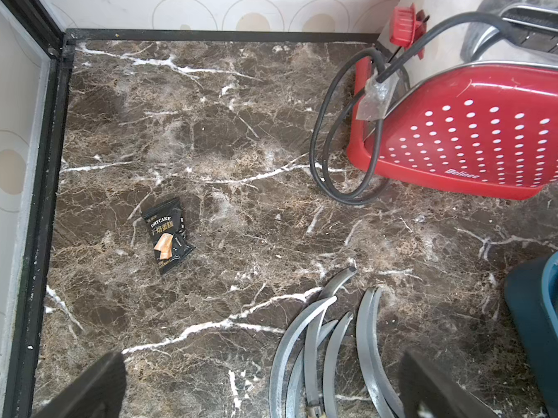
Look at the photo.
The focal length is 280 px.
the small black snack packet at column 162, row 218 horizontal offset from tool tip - 5 inches left
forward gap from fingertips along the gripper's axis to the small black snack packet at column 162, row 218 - 10 inches
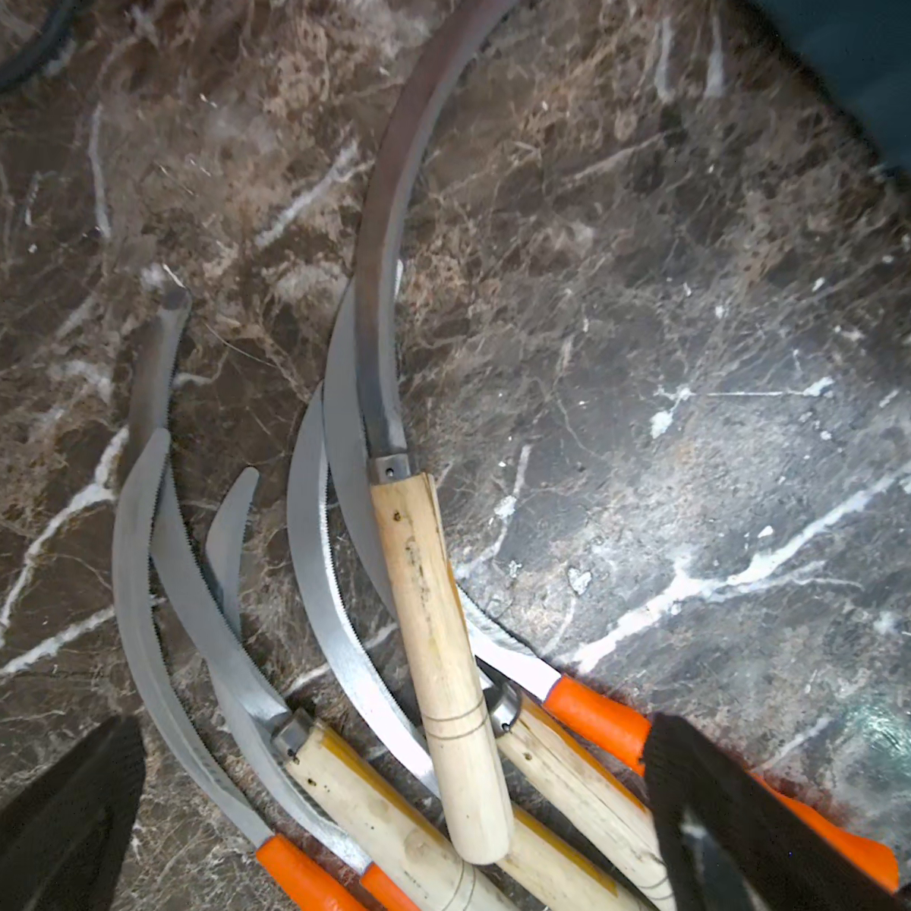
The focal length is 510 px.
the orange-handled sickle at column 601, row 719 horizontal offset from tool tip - 3 inches right
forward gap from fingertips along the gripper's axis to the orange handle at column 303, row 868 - 2 inches
